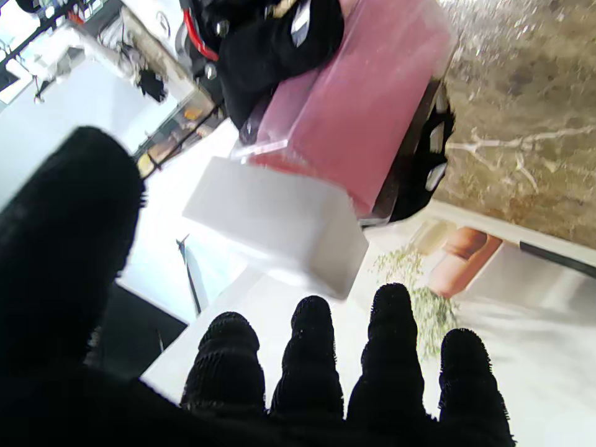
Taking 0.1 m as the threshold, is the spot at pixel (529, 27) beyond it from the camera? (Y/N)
Y
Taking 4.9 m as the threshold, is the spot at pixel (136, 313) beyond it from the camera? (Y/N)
N
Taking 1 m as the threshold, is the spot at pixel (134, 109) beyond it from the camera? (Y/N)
Y
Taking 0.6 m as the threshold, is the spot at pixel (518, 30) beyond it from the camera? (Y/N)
N
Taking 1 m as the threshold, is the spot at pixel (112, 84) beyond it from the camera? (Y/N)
Y
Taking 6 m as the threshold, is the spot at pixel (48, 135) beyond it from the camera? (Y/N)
N
